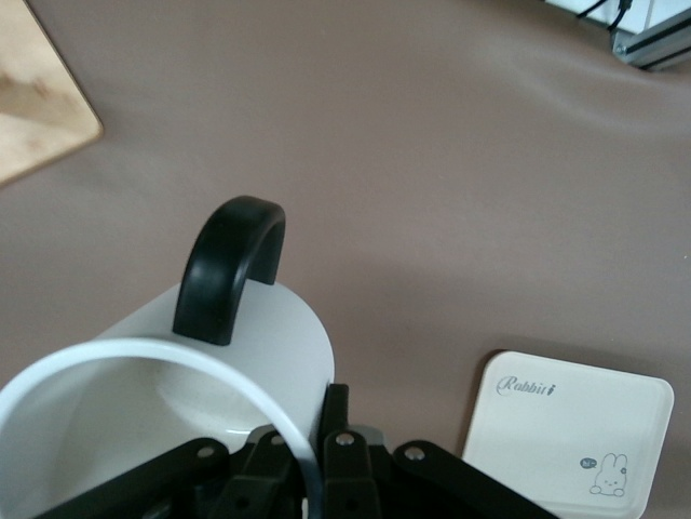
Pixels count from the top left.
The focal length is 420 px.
Distance between pixel 224,98 and pixel 131,223 please
[a] 86 mm
[b] 641 mm
[c] 328 mm
[d] 168 mm
[d]
Is the distance from the camera to the black handle at 208,282 smaller than the distance from the camera to pixel 129,189?
[a] Yes
[b] No
[a]
So which is further, pixel 211,433 or pixel 189,293?
[a] pixel 189,293
[b] pixel 211,433
[b]
What's the depth of pixel 131,223 in this frame?
[a] 448 mm
[b] 262 mm
[a]
Relative to the camera, is pixel 224,98 nearer than pixel 527,133?
[a] Yes
[b] No
[a]
Guess how far pixel 484,79 is from the lens.
[a] 233 mm
[b] 512 mm
[c] 345 mm
[b]
Distance, pixel 211,433 to the black handle at 208,282?
[a] 104 mm
[b] 50 mm
[a]
If you measured straight from pixel 129,189 to pixel 484,79 with a ruler, what would you get?
[a] 221 mm
[b] 433 mm
[b]
